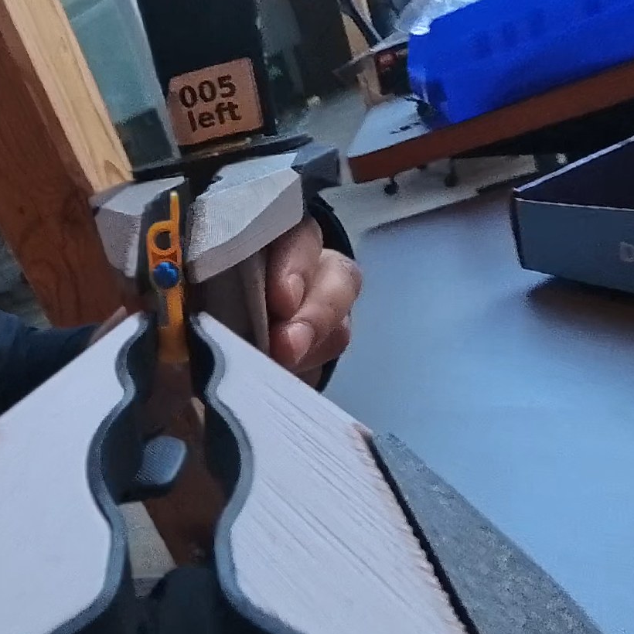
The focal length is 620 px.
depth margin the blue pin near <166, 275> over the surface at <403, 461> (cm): 4
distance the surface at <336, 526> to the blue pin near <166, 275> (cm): 7
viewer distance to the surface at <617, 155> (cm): 52
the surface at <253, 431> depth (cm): 10
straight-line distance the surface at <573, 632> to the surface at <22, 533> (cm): 6
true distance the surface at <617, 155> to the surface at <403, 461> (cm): 48
